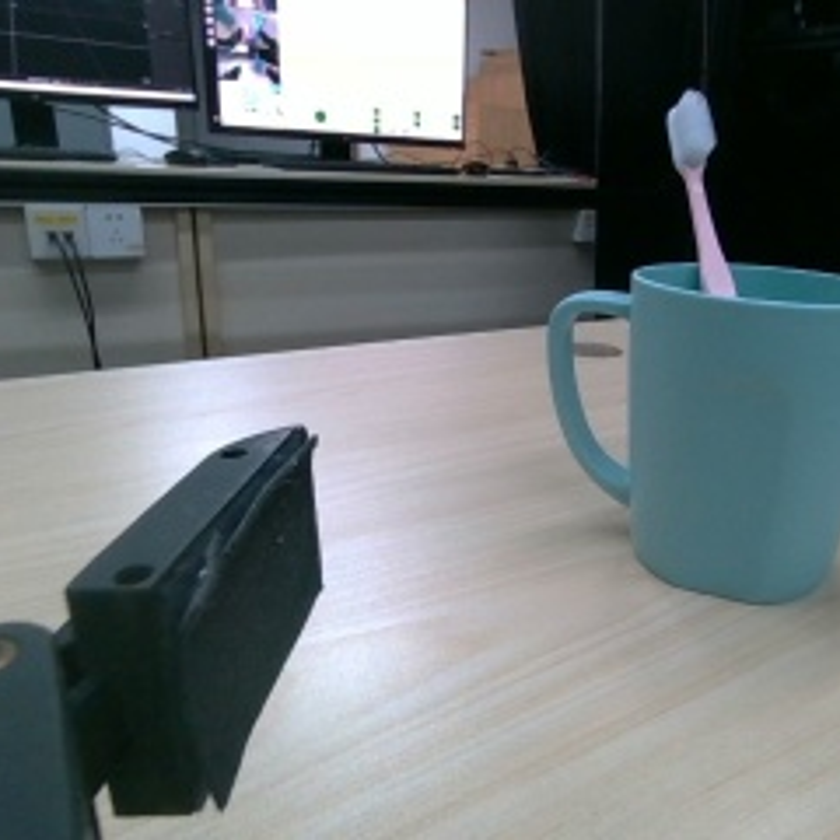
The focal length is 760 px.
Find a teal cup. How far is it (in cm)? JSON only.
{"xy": [757, 376], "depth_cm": 21.9}
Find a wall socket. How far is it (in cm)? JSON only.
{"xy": [99, 229], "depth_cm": 127.6}
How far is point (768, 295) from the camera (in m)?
0.287
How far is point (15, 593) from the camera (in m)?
0.236
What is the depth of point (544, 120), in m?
2.074
